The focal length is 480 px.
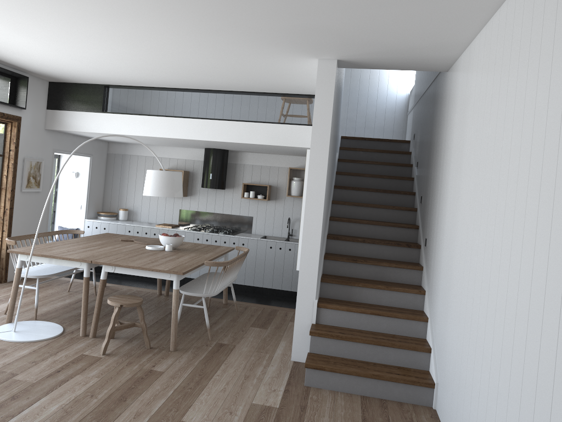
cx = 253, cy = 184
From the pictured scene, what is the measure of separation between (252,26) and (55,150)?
473cm

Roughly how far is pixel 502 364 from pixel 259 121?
4.65m

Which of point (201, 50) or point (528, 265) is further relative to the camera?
point (201, 50)

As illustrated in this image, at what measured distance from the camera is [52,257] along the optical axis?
4.77m

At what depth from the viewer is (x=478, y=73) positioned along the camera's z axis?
3385mm

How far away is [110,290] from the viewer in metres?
6.63

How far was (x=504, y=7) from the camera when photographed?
2908 mm

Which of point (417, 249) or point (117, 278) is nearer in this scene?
point (417, 249)

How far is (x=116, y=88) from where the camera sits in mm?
6956

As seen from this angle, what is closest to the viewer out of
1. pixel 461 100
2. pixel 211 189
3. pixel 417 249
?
pixel 461 100

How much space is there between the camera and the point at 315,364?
13.1 feet

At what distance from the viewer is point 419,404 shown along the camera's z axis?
3.84m

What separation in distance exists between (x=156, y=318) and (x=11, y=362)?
1777 mm

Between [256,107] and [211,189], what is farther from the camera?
[211,189]

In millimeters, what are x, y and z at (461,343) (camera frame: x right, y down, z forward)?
(1376, 1041, 3197)

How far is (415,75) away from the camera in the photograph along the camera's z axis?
731cm

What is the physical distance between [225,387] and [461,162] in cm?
252

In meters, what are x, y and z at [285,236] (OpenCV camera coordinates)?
(0.56, 0.88, 8.28)

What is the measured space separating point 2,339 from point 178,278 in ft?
5.52

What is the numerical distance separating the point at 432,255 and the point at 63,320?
3.83 m

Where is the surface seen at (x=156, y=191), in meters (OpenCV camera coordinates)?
(-1.07, 0.07, 5.33)

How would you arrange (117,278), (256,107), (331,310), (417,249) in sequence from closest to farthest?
(331,310)
(417,249)
(256,107)
(117,278)

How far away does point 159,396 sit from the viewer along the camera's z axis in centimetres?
358
